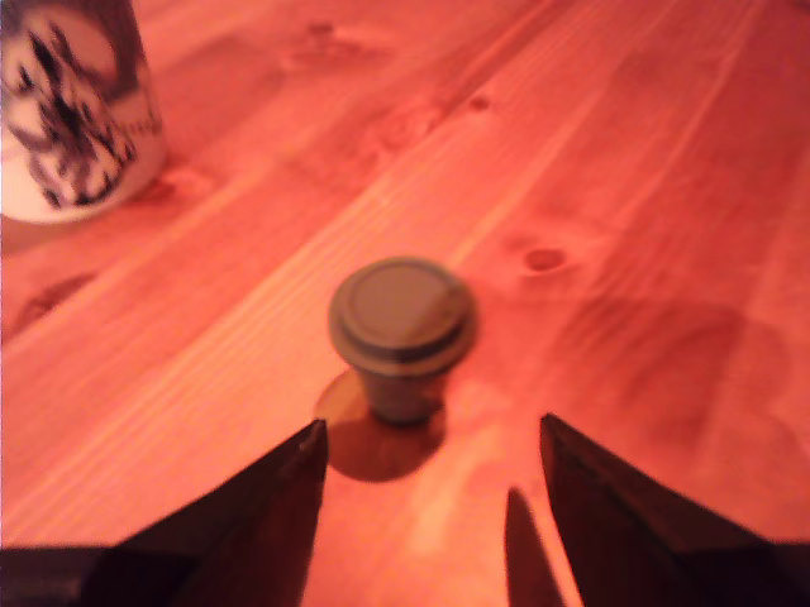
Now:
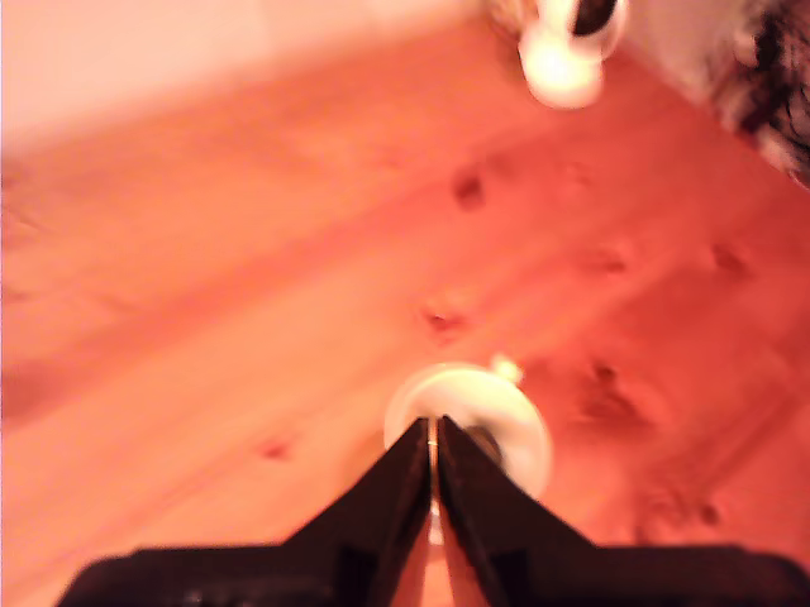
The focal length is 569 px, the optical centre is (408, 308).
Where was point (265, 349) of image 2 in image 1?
out of view
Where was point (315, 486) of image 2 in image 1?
out of view
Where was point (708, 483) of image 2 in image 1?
[467, 80]
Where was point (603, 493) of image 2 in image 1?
[323, 121]
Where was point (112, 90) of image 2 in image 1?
out of view
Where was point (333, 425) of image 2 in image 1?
out of view
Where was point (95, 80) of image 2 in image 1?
out of view
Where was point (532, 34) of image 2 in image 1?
out of view
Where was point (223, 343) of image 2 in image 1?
out of view
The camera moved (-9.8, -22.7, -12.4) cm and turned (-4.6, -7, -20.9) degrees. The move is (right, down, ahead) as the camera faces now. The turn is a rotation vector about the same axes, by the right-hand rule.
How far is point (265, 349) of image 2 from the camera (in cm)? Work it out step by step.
Match in image 1: out of view, so can't triangulate
Depth by eye ≈ 39.7 cm
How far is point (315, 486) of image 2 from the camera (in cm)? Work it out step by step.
Match in image 1: out of view, so can't triangulate
Depth by eye ≈ 35.2 cm
